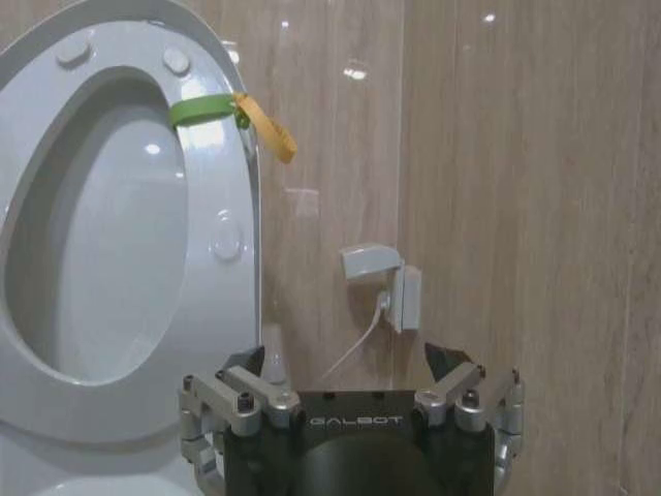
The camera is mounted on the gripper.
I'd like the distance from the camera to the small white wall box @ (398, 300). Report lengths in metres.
0.678 metres.
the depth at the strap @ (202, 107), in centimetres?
Looks like 43.6 centimetres.
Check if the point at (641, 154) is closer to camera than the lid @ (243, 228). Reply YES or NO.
YES.
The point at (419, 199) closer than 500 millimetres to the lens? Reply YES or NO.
NO.
